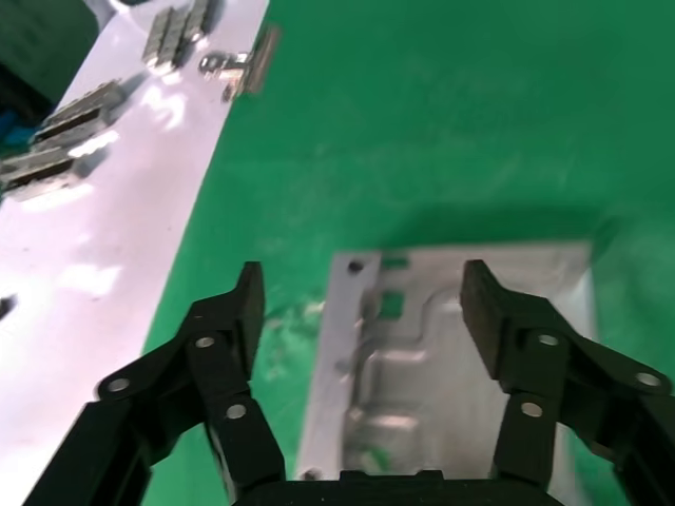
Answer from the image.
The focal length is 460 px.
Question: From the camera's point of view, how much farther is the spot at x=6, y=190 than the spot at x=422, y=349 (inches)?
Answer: Depth difference is 15.6 in.

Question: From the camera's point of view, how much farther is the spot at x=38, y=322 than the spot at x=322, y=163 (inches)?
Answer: Depth difference is 7.9 in.

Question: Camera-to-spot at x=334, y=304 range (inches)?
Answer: It's 9.2 in away.

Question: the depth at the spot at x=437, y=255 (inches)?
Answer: About 9.1 in from the camera.

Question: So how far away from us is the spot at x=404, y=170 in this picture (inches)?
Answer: Depth: 10.5 in.

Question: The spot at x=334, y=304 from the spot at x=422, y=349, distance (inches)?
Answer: Somewhere around 2.0 in.

